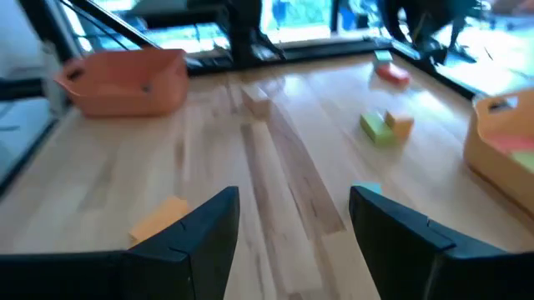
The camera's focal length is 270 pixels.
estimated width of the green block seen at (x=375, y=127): 3.0 centimeters
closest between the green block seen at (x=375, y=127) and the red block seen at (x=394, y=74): The green block
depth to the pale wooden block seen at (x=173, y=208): 29.5 centimeters
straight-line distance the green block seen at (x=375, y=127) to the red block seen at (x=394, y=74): 20.1 centimeters
